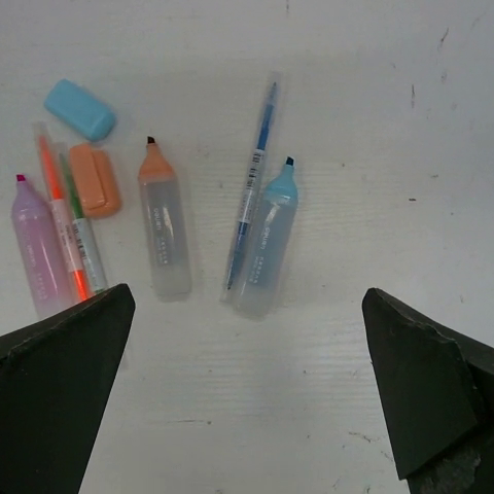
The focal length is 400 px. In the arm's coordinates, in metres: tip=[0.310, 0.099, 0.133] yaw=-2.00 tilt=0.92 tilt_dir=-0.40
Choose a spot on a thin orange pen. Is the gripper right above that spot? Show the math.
Thin orange pen: pixel (56, 192)
Going straight down, the gripper lands at: (259, 284)
Gap right in the picture ≈ -0.135 m
Gap up in the picture ≈ 0.058 m
Picture right, in the arm's axes = (cos(yaw), sin(yaw)) = (cos(-2.00), sin(-2.00)) = (-0.416, -0.909)
Picture up, in the arm's axes = (-sin(yaw), cos(yaw)) = (0.909, -0.416)
Move = gap right × picture right + gap up × picture up = -0.135 × (-0.416, -0.909) + 0.058 × (0.909, -0.416) = (0.109, 0.099) m
Target = tip + move = (0.310, 0.099) + (0.109, 0.099) = (0.419, 0.198) m
Length of the move = √(0.109² + 0.099²) = 0.147 m
Lined up (within 0.02 m)? 0.147 ≥ 0.02, so no
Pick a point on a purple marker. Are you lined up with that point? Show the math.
Purple marker: pixel (33, 223)
Going straight down, the gripper lands at: (259, 284)
Gap right in the picture ≈ -0.147 m
Gap up in the picture ≈ 0.037 m
Picture right, in the arm's axes = (cos(yaw), sin(yaw)) = (cos(-2.00), sin(-2.00)) = (-0.416, -0.909)
Picture up, in the arm's axes = (-sin(yaw), cos(yaw)) = (0.909, -0.416)
Move = gap right × picture right + gap up × picture up = -0.147 × (-0.416, -0.909) + 0.037 × (0.909, -0.416) = (0.095, 0.118) m
Target = tip + move = (0.310, 0.099) + (0.095, 0.118) = (0.405, 0.217) m
Length of the move = √(0.095² + 0.118²) = 0.151 m
Lined up (within 0.02 m)? 0.151 ≥ 0.02, so no
